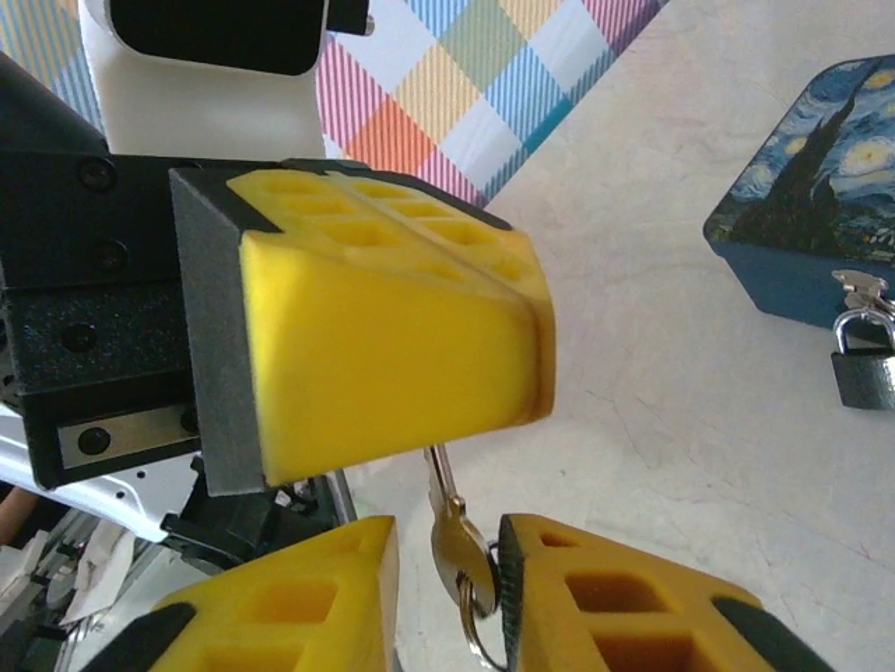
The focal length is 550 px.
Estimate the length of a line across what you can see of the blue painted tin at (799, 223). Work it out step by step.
Real size ≈ 12.9 cm
Opposite edges: (799, 95), (799, 319)
Apparent size = 319 − 95 = 224 px
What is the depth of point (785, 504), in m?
0.272
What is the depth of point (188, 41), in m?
0.110
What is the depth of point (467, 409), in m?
0.068
